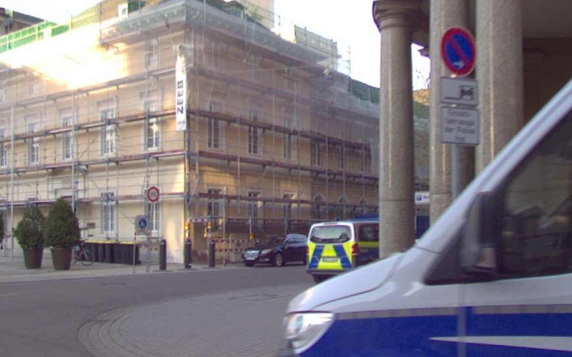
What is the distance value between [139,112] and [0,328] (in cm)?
2471

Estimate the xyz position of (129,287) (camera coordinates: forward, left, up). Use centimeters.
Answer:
(1929, 467, -315)

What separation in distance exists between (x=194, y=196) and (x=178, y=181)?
108cm

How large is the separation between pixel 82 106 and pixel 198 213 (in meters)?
11.0

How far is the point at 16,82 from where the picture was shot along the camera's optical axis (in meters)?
41.4

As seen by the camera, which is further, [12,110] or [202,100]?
[12,110]

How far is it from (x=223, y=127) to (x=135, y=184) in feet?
18.0

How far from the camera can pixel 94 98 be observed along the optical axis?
3674 centimetres

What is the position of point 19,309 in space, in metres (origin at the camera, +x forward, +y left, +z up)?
(13.39, 5.60, -2.67)

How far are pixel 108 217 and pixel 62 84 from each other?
8776 millimetres

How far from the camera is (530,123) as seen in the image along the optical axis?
8.73 feet

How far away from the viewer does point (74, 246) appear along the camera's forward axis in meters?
27.6

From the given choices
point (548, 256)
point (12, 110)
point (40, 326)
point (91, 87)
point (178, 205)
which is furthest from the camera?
point (12, 110)

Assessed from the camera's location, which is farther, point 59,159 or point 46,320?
point 59,159

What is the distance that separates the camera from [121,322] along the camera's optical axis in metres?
11.9

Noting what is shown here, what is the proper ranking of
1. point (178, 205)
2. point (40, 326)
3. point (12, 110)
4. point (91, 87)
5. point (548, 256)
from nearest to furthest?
1. point (548, 256)
2. point (40, 326)
3. point (178, 205)
4. point (91, 87)
5. point (12, 110)

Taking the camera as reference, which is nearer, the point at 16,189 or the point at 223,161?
the point at 223,161

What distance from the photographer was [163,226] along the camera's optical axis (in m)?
33.0

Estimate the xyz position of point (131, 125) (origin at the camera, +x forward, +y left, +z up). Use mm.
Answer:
(34475, 8210, 2730)

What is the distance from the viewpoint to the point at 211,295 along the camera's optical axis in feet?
55.7

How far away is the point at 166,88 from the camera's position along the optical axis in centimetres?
3340

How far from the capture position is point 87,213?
119 ft

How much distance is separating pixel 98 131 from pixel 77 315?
983 inches
